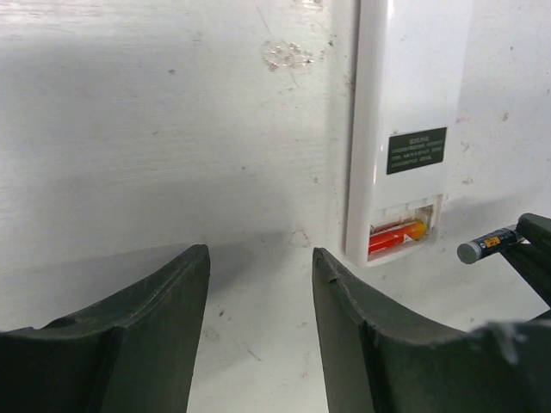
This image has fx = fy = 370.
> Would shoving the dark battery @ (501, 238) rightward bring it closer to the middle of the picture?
no
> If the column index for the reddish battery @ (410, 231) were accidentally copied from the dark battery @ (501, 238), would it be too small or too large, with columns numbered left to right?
too large
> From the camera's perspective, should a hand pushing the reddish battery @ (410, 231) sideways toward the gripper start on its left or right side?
right
